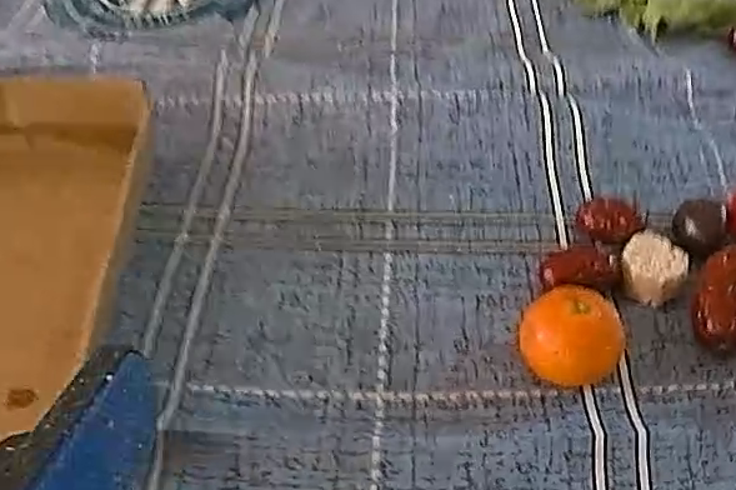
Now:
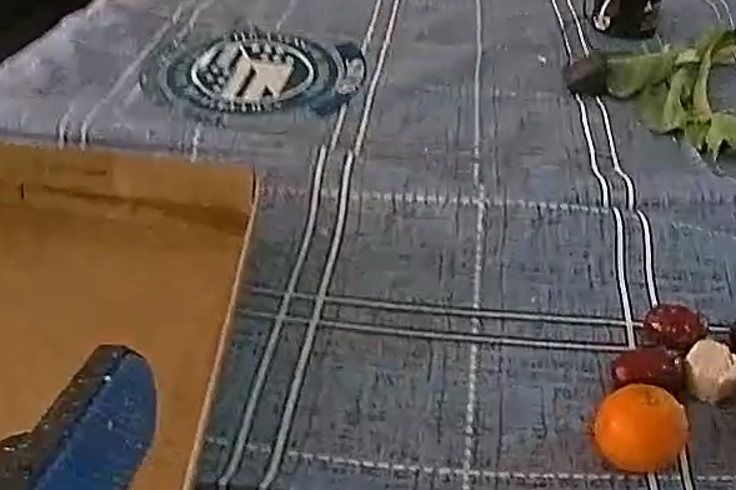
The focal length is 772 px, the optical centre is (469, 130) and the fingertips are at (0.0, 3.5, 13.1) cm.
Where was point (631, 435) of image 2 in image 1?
[561, 346]
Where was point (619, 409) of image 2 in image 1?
[546, 317]
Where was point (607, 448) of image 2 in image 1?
[536, 361]
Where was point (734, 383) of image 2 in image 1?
[677, 282]
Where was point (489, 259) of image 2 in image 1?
[404, 158]
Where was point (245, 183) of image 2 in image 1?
[135, 95]
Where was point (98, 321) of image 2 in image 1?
out of view
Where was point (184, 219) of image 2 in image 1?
[78, 142]
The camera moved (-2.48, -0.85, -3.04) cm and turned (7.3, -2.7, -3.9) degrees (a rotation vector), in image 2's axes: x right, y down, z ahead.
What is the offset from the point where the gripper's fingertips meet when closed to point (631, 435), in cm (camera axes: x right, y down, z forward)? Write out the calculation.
Same point in image 1: (561, 346)
Lens distortion: too large to triangulate
Depth ≈ 26.4 cm
Right of the camera ≈ 6.0 cm
Down from the camera ≈ 11.2 cm
From the fingertips = (right, down, depth) - fingertips = (6.0, 11.2, 26.4) - (0.0, 3.5, 13.1) = (6.0, 7.7, 13.3) cm
If I closed now, would that point be between the fingertips? no
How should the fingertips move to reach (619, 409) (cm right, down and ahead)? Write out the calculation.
Same point in image 1: (546, 317)
Lens distortion: too large to triangulate
Depth ≈ 27.1 cm
Right of the camera ≈ 5.6 cm
Down from the camera ≈ 10.4 cm
From the fingertips = (right, down, depth) - fingertips = (5.6, 10.4, 27.1) - (0.0, 3.5, 13.1) = (5.6, 6.9, 14.0) cm
If I closed now, would that point be between the fingertips? no
